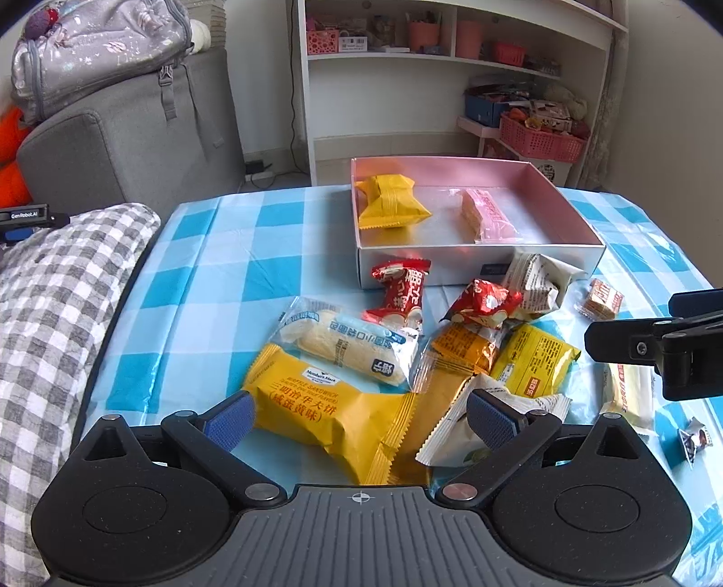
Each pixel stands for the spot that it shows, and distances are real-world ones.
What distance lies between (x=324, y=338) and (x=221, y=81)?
36.94 inches

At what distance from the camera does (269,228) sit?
366mm

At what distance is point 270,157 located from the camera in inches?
44.97

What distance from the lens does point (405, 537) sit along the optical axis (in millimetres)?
48

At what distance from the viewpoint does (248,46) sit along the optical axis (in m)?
0.823

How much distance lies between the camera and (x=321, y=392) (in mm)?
191

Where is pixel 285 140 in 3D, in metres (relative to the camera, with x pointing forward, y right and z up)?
(1.123, -0.287, 0.642)

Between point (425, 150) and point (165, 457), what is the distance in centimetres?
145.1

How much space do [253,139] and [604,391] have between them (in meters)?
1.268

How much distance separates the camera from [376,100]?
1.118 meters

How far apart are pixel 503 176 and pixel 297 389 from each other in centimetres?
40.5

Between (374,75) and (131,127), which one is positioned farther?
(374,75)

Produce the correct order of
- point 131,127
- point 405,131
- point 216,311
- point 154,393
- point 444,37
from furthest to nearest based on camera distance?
1. point 405,131
2. point 444,37
3. point 131,127
4. point 216,311
5. point 154,393

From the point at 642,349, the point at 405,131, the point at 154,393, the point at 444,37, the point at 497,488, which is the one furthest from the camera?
the point at 405,131

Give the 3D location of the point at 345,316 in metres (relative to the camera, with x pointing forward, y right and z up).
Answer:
(0.256, -0.013, -0.003)

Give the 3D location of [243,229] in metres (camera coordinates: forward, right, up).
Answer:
(0.366, -0.138, 0.096)

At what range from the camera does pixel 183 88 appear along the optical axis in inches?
19.44

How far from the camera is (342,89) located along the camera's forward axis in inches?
41.62

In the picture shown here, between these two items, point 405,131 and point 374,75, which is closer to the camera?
point 374,75

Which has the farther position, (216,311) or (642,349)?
(216,311)

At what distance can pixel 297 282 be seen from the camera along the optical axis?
30.7cm

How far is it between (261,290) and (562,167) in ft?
3.964

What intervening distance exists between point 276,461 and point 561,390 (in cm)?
21.3
